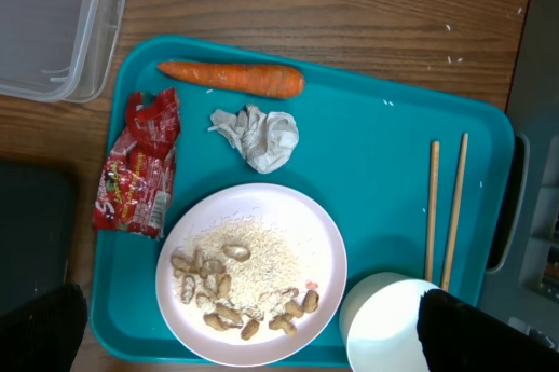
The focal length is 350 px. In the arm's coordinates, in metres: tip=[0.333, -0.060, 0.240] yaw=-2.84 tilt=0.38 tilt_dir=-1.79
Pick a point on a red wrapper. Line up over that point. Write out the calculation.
Red wrapper: pixel (137, 178)
Going straight down, the gripper lands at: (201, 181)
Gap right in the image ≈ -0.055 m
Gap up in the image ≈ 0.006 m
Image right, in the arm's axes = (cos(yaw), sin(yaw)) = (cos(-2.84), sin(-2.84)) = (-0.955, -0.297)
Image up, in the arm's axes = (-sin(yaw), cos(yaw)) = (0.297, -0.955)
Move = gap right * image right + gap up * image up = -0.055 * (-0.955, -0.297) + 0.006 * (0.297, -0.955) = (0.054, 0.011) m
Target = tip + move = (0.333, -0.060) + (0.054, 0.011) = (0.387, -0.049) m
Length of the move = sqrt(0.054^2 + 0.011^2) = 0.055 m
Lined up already (within 0.02 m)? 0.055 >= 0.02, so no
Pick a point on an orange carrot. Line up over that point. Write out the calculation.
Orange carrot: pixel (230, 78)
Going straight down, the gripper lands at: (201, 181)
Gap right in the image ≈ 0.025 m
Gap up in the image ≈ 0.094 m
Image right, in the arm's axes = (cos(yaw), sin(yaw)) = (cos(-2.84), sin(-2.84)) = (-0.955, -0.297)
Image up, in the arm's axes = (-sin(yaw), cos(yaw)) = (0.297, -0.955)
Move = gap right * image right + gap up * image up = 0.025 * (-0.955, -0.297) + 0.094 * (0.297, -0.955) = (0.004, -0.097) m
Target = tip + move = (0.333, -0.060) + (0.004, -0.097) = (0.337, -0.157) m
Length of the move = sqrt(0.004^2 + (-0.097)^2) = 0.097 m
Lined up already (within 0.02 m)? 0.097 >= 0.02, so no
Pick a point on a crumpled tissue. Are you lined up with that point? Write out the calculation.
Crumpled tissue: pixel (255, 137)
Going straight down, the gripper lands at: (201, 181)
Gap right in the image ≈ 0.046 m
Gap up in the image ≈ 0.042 m
Image right, in the arm's axes = (cos(yaw), sin(yaw)) = (cos(-2.84), sin(-2.84)) = (-0.955, -0.297)
Image up, in the arm's axes = (-sin(yaw), cos(yaw)) = (0.297, -0.955)
Move = gap right * image right + gap up * image up = 0.046 * (-0.955, -0.297) + 0.042 * (0.297, -0.955) = (-0.031, -0.054) m
Target = tip + move = (0.333, -0.060) + (-0.031, -0.054) = (0.302, -0.114) m
Length of the move = sqrt((-0.031)^2 + (-0.054)^2) = 0.062 m
Lined up (within 0.02 m)? 0.062 >= 0.02, so no
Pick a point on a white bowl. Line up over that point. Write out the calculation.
White bowl: pixel (389, 324)
Going straight down, the gripper lands at: (201, 181)
Gap right in the image ≈ 0.207 m
Gap up in the image ≈ -0.165 m
Image right, in the arm's axes = (cos(yaw), sin(yaw)) = (cos(-2.84), sin(-2.84)) = (-0.955, -0.297)
Image up, in the arm's axes = (-sin(yaw), cos(yaw)) = (0.297, -0.955)
Move = gap right * image right + gap up * image up = 0.207 * (-0.955, -0.297) + (-0.165) * (0.297, -0.955) = (-0.247, 0.096) m
Target = tip + move = (0.333, -0.060) + (-0.247, 0.096) = (0.086, 0.036) m
Length of the move = sqrt((-0.247)^2 + 0.096^2) = 0.265 m
Lined up already (within 0.02 m)? 0.265 >= 0.02, so no
